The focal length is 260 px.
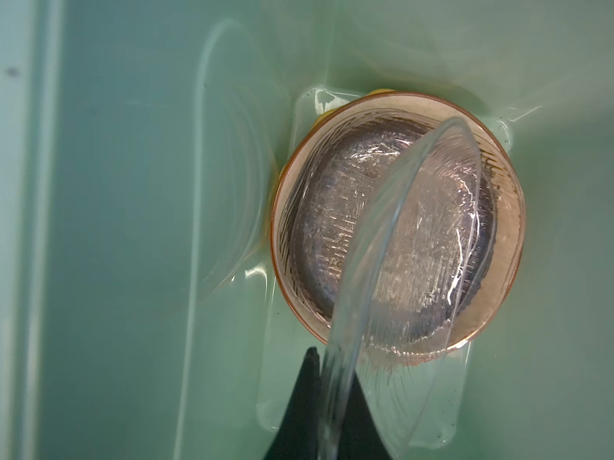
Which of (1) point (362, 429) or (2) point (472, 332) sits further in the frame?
(2) point (472, 332)

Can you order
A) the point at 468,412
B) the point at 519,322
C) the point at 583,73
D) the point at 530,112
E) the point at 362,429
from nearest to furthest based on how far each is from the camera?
the point at 362,429 → the point at 583,73 → the point at 530,112 → the point at 519,322 → the point at 468,412

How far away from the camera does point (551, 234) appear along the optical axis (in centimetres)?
17.9

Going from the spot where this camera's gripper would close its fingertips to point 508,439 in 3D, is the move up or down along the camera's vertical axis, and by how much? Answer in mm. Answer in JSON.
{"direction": "down", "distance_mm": 110}

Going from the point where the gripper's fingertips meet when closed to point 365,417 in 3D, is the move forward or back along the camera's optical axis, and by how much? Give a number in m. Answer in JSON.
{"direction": "back", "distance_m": 0.032}

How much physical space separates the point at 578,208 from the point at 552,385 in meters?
0.116

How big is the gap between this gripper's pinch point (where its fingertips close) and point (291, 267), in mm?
94

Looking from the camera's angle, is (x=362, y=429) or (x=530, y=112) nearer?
(x=362, y=429)

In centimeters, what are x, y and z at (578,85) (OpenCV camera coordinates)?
(15.9, -7.9, 13.7)

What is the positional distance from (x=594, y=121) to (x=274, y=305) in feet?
0.874

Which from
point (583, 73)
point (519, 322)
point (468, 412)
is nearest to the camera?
point (583, 73)

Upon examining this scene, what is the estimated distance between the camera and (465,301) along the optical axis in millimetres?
184

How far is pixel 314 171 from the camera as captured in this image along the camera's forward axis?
0.588 ft

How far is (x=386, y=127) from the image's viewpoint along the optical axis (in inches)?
6.81

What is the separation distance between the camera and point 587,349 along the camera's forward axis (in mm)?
153

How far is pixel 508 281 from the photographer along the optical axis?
17.4 cm

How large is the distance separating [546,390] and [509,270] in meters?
0.084

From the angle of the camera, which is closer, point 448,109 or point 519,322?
point 448,109

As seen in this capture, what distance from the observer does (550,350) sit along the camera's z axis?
0.175 m

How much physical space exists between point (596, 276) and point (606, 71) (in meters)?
0.112

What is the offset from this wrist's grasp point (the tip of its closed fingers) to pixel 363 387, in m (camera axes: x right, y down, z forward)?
(0.051, 0.099, 0.160)

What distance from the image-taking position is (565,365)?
0.165 metres

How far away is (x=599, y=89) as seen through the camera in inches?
5.22

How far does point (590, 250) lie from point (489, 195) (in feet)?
0.218

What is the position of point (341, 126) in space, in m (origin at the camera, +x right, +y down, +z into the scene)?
(0.024, -0.067, 0.172)

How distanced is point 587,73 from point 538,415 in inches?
8.32

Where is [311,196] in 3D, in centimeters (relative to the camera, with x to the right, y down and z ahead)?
(0.4, -2.3, 18.3)
